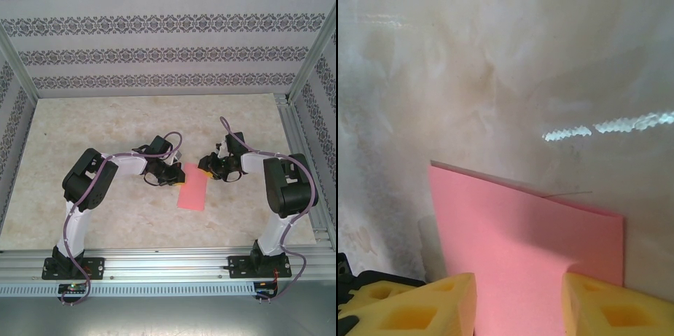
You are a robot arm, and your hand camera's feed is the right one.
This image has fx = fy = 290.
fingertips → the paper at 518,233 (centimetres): 1.7
